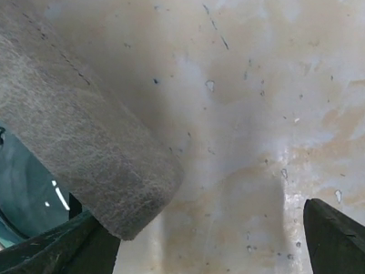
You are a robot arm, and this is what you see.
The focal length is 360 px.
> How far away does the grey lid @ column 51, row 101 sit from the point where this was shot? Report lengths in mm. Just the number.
92
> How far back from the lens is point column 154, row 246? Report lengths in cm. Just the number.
17.5
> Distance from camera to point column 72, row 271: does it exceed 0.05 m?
yes
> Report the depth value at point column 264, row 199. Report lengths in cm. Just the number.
17.2
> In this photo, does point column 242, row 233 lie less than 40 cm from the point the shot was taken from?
yes
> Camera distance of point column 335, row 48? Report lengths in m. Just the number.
0.172
